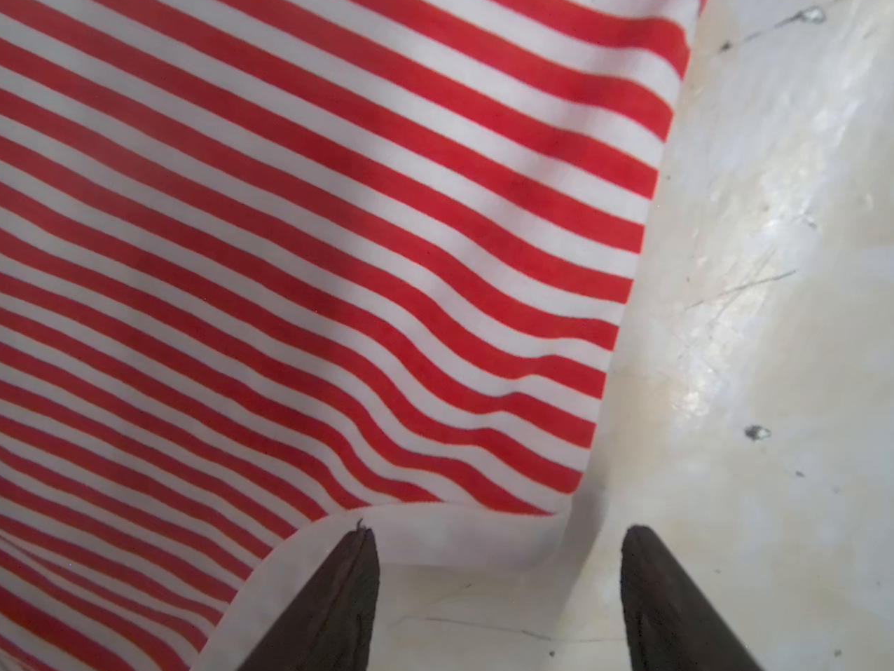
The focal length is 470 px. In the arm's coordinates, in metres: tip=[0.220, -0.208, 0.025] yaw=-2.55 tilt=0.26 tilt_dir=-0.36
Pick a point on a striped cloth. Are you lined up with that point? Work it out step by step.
Striped cloth: at (236, 155)
Going straight down, the gripper lands at: (497, 507)
Error right in the image ≈ -0.056 m
Error up in the image ≈ 0.075 m
Image right, in the arm's axes = (cos(yaw), sin(yaw)) = (cos(-2.55), sin(-2.55)) = (-0.830, -0.558)
Image up, in the arm's axes = (-sin(yaw), cos(yaw)) = (0.558, -0.830)
Move = error right × image right + error up × image up = -0.056 × (-0.830, -0.558) + 0.075 × (0.558, -0.830) = (0.088, -0.031) m
New position = tip + move = (0.220, -0.208) + (0.088, -0.031) = (0.308, -0.239) m
Distance to move = √(0.088² + (-0.031)²) = 0.093 m
Lined up (within 0.02 m)? 0.093 ≥ 0.02, so no
